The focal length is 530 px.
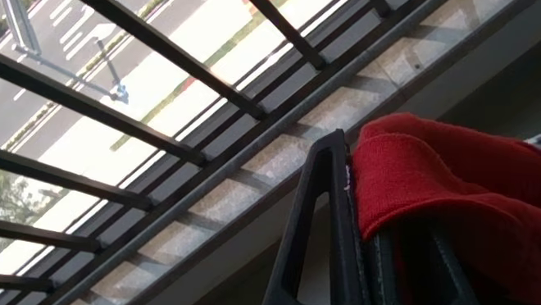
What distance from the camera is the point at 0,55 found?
670mm

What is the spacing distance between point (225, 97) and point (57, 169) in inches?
10.99

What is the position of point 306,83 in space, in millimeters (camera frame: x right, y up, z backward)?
(62, 118, -908)

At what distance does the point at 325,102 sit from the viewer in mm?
940

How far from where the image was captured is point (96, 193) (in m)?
0.883

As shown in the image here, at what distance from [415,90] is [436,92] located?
2.69 inches

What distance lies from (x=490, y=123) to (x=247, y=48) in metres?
0.520

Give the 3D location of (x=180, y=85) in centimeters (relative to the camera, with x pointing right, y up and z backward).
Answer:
(-13.9, 10.4, -84.9)

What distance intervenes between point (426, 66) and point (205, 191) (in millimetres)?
442

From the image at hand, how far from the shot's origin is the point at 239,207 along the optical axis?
3.109 ft

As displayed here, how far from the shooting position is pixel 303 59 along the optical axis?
2.923 ft

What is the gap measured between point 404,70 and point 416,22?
0.273 ft

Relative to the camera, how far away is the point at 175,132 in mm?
919

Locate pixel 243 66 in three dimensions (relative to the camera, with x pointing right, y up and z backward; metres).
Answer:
(-0.044, 0.140, -0.879)

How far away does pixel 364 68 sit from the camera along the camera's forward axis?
3.030 ft

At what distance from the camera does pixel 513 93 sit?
3.391 feet

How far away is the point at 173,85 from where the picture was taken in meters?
0.843
